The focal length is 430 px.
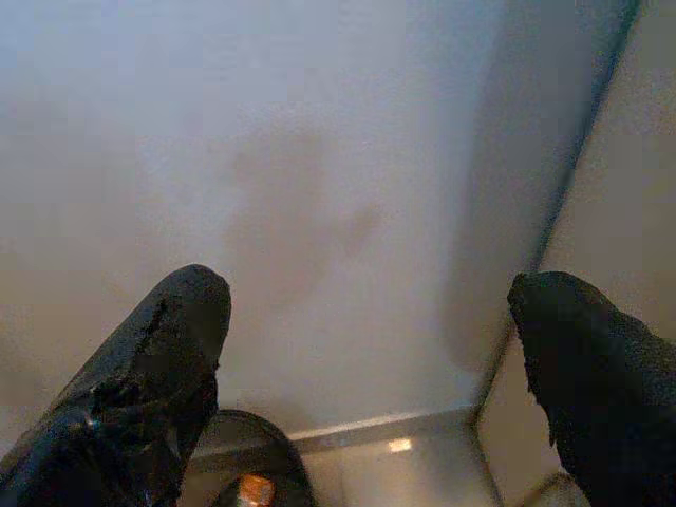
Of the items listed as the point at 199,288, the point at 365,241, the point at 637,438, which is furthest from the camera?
the point at 365,241

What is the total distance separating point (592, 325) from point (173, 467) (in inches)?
2.96

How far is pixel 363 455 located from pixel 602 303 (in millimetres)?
748

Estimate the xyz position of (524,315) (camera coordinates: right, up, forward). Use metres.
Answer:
(0.042, -0.015, 0.096)

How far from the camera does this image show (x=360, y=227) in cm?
38.4

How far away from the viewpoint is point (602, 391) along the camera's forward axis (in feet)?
0.230

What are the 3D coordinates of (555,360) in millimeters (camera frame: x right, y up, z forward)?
(43, -22, 84)

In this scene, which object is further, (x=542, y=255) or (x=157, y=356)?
(x=542, y=255)

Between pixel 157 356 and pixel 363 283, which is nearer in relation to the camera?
pixel 157 356

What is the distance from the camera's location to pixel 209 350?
0.273 feet

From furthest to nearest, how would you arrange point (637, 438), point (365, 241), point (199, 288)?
1. point (365, 241)
2. point (199, 288)
3. point (637, 438)

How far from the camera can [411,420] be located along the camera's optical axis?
2.432ft

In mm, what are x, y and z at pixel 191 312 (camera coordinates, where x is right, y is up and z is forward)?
(-28, -12, 82)

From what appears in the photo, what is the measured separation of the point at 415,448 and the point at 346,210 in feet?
1.828

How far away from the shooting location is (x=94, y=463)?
5.7 cm

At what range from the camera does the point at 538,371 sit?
0.300 ft

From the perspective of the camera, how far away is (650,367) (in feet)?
0.215

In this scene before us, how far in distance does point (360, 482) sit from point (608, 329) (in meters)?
0.747

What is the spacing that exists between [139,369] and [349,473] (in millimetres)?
756

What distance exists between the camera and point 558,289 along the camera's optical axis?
0.089m

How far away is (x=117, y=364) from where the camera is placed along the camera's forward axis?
0.213 feet

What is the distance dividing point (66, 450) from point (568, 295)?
0.292 feet

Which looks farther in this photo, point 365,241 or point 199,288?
point 365,241
